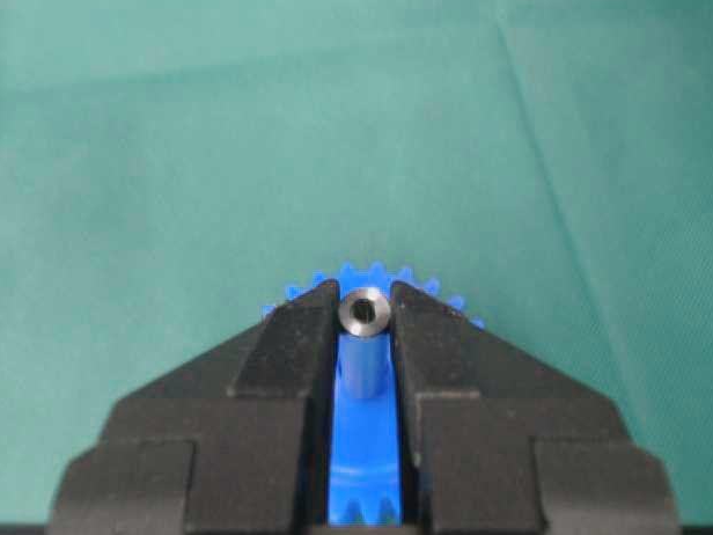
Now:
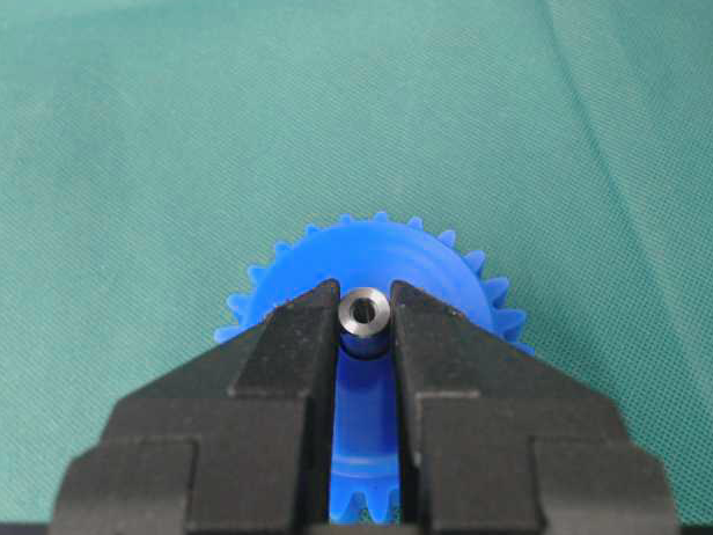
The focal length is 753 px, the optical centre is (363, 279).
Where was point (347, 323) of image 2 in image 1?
moved
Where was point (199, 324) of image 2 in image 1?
hidden
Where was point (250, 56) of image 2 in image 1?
[259, 119]
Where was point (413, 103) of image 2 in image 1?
[400, 165]
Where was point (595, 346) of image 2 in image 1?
hidden
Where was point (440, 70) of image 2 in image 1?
[424, 136]
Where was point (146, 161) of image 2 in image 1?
[167, 210]
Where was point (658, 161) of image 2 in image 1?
[609, 221]
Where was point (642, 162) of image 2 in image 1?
[596, 221]
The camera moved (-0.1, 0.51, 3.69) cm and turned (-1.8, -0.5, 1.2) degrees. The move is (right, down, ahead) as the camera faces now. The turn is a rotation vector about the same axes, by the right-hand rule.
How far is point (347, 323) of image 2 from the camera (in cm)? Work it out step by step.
In image 1: it moved, so can't triangulate
Depth: about 14.0 cm
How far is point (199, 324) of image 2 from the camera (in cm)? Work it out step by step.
In image 1: hidden, so can't triangulate
Depth: about 22.2 cm
